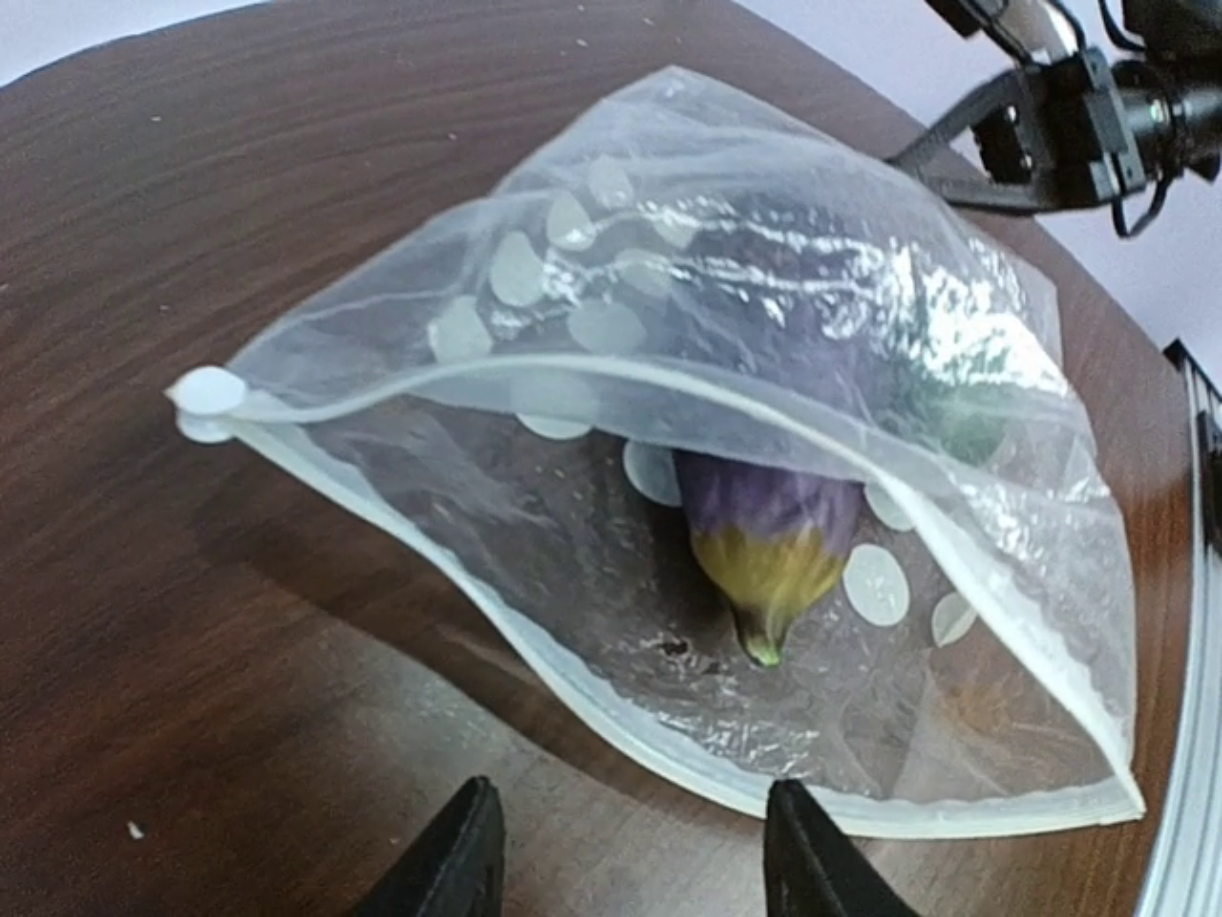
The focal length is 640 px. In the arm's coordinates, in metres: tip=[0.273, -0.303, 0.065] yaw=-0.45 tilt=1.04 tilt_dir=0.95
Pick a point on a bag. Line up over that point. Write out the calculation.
Bag: pixel (764, 285)
Where the gripper would land: (562, 826)
Gap right in the picture ≈ 0.033 m
Gap up in the picture ≈ 0.127 m
Picture right, in the arm's axes = (cos(yaw), sin(yaw)) = (cos(-0.45), sin(-0.45)) = (0.900, -0.435)
Picture up, in the arm's axes = (-sin(yaw), cos(yaw)) = (0.435, 0.900)
Move = gap right · picture right + gap up · picture up = 0.033 · (0.900, -0.435) + 0.127 · (0.435, 0.900) = (0.085, 0.100) m
Target = tip + move = (0.273, -0.303) + (0.085, 0.100) = (0.358, -0.203) m
Distance to move = √(0.085² + 0.100²) = 0.131 m
Lined up already (within 0.02 m)? 0.131 ≥ 0.02, so no
